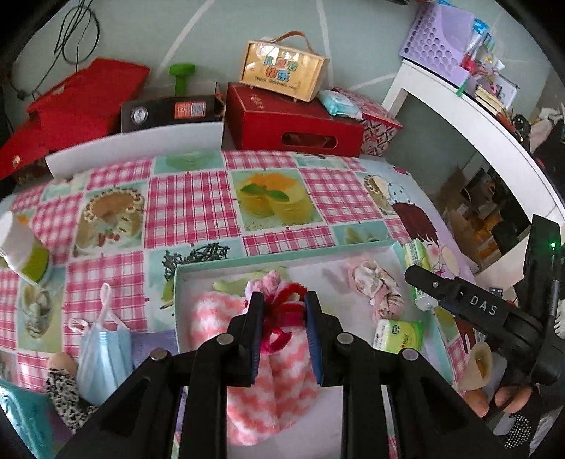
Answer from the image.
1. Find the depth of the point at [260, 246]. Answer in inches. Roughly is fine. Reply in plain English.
The camera sees the point at [260, 246] at a depth of 10 inches.
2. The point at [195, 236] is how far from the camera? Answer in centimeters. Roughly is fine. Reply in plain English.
The point at [195, 236] sits 25 centimeters from the camera.
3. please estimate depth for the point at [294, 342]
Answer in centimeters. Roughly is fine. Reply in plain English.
From the viewpoint of this photo, the point at [294, 342] is 17 centimeters away.
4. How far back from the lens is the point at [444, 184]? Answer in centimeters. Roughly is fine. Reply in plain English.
From the lens, the point at [444, 184] is about 129 centimeters away.
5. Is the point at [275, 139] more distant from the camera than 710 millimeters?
Nope.
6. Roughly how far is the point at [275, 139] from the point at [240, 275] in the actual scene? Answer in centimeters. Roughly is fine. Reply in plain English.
Measured point to point, the point at [275, 139] and the point at [240, 275] are 33 centimeters apart.
